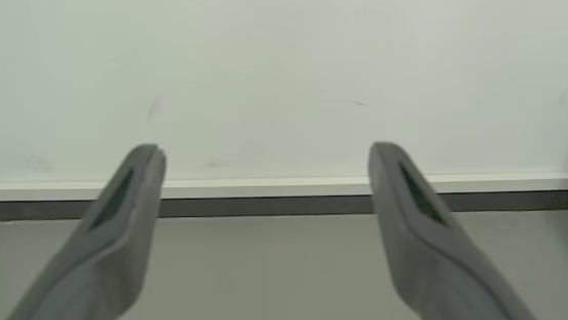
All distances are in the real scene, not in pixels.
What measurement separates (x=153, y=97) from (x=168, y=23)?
0.354 ft

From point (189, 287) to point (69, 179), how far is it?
0.792ft

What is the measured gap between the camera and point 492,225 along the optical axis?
788 mm

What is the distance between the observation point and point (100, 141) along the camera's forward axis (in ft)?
2.272

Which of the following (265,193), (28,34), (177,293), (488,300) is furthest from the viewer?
(265,193)

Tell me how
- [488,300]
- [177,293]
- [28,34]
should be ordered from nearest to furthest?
[488,300] < [28,34] < [177,293]

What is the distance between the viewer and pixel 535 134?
0.733m

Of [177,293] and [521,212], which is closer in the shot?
[177,293]

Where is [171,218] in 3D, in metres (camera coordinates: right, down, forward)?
(-0.174, 0.090, 0.780)

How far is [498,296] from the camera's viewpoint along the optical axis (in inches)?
2.91

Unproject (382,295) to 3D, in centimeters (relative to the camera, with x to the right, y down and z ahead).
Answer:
(12.8, 17.7, 68.6)

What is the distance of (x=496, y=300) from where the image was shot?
0.241ft

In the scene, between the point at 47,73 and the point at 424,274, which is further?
the point at 47,73

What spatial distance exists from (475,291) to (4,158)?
29.83 inches

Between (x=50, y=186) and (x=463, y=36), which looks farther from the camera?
(x=50, y=186)

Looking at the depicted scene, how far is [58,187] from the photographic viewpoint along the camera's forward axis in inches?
28.71

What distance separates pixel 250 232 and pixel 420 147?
0.910 feet

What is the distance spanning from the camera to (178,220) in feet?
2.549

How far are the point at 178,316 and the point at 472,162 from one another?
18.43 inches

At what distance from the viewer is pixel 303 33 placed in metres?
0.612

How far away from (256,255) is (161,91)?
27.1 centimetres

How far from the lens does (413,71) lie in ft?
2.147

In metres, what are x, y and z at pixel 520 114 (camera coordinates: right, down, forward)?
(0.326, -0.064, 0.710)
